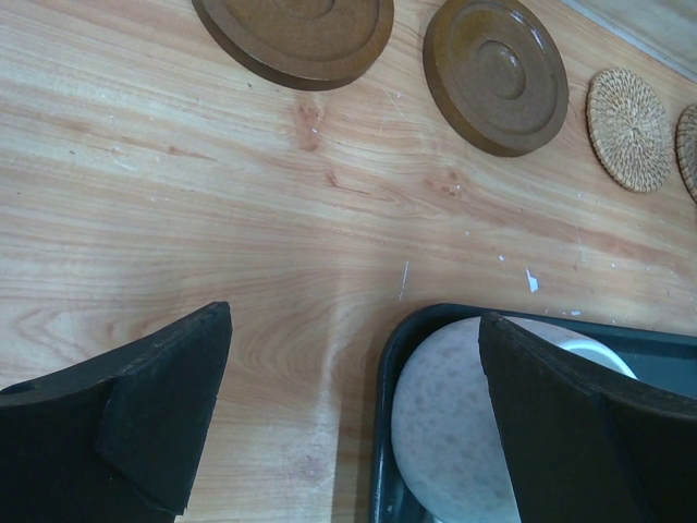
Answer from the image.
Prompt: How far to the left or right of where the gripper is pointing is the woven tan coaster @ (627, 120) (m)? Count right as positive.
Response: +0.204

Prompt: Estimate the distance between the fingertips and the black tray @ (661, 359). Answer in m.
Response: 0.281

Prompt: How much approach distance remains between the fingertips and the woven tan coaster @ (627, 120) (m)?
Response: 0.214

